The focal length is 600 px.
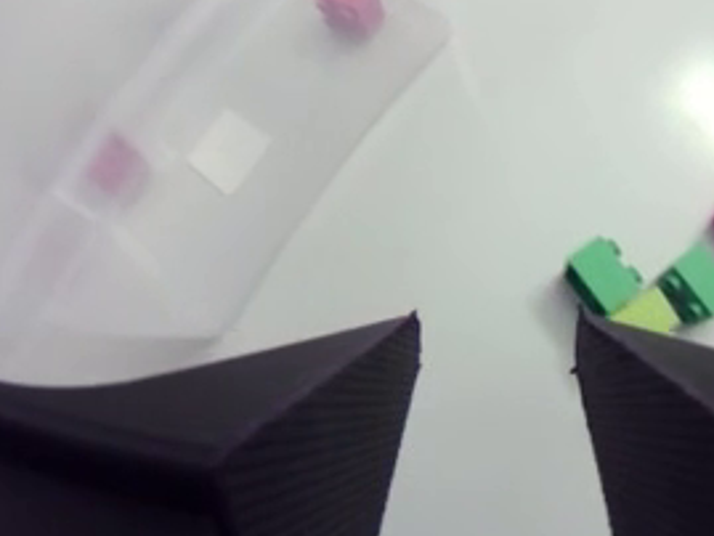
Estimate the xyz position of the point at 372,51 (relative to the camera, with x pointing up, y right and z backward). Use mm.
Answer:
(96, 5, -258)

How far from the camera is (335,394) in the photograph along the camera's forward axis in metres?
0.070

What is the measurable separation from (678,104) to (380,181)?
0.167 metres

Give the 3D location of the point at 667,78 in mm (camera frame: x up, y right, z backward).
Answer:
(102, 168, -285)

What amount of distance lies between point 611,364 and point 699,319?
200mm

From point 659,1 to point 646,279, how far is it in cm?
16.9

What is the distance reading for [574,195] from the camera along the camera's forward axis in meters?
0.287

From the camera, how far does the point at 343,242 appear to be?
12.29 inches

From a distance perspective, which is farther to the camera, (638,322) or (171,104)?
(638,322)

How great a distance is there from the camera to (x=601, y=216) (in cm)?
28.1

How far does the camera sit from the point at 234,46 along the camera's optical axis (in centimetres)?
15.2

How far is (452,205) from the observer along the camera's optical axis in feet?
0.988

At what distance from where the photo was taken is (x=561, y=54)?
0.992ft

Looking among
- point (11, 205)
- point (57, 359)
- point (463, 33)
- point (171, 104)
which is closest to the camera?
point (171, 104)

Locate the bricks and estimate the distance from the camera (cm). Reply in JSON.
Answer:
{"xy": [694, 279], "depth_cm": 23.5}

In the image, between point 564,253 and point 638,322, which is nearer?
point 638,322

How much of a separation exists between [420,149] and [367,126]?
0.031 metres

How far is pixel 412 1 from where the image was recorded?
0.835 feet
